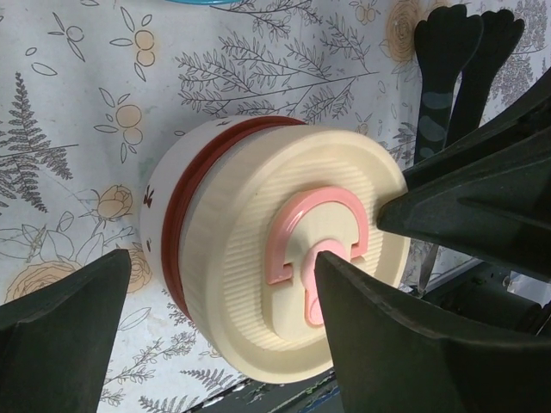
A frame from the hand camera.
The Euclidean distance from the gripper fingertips to the cream lid at (x=266, y=258) is 1.7 centimeters.
